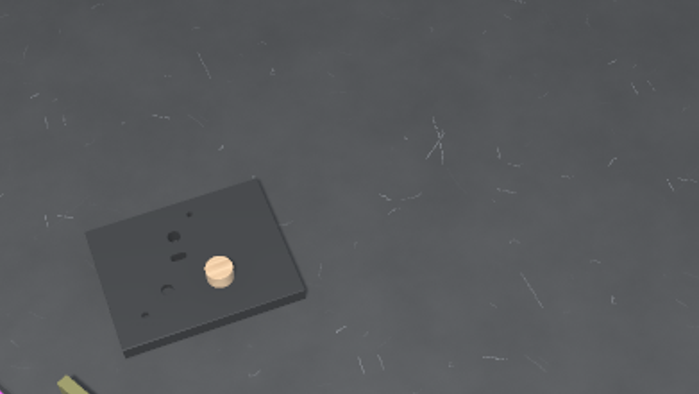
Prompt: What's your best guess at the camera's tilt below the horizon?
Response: 53 degrees

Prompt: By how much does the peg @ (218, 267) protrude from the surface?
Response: 12 mm

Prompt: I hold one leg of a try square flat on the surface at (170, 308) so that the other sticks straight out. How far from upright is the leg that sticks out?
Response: 0 degrees

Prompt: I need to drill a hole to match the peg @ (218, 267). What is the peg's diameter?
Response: 21 mm

